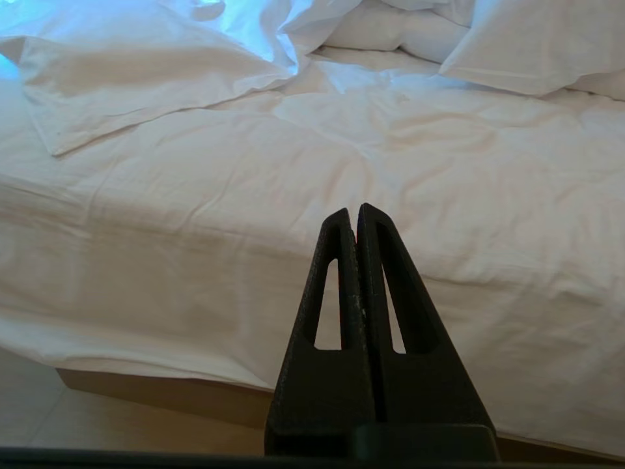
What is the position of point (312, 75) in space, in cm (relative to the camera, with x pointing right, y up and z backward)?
(-0.1, 24.9, -66.7)

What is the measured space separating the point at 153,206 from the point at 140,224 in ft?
0.09

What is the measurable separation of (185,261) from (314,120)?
0.791ft

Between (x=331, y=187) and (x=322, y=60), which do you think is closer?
(x=331, y=187)

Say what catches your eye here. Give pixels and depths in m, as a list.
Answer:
- brown plinth [173,394]: 0.775 m
- duvet [453,163]: 0.488 m

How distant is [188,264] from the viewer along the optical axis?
45.9 cm

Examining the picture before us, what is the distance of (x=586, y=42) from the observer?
0.61m

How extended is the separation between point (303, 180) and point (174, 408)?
1.937 feet

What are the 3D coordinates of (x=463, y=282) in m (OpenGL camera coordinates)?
(0.148, -0.047, -0.414)

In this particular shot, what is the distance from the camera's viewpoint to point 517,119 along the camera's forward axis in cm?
60.8

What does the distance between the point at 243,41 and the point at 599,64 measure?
54.7cm

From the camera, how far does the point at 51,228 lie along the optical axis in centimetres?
47.5

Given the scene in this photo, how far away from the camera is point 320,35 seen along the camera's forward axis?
69.7 centimetres

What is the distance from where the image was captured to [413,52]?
0.76 m

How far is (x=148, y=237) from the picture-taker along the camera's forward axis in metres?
0.45

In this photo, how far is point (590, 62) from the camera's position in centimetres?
62.9

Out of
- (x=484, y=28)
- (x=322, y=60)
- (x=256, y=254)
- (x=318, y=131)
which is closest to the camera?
(x=256, y=254)

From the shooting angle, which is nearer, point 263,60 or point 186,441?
point 263,60
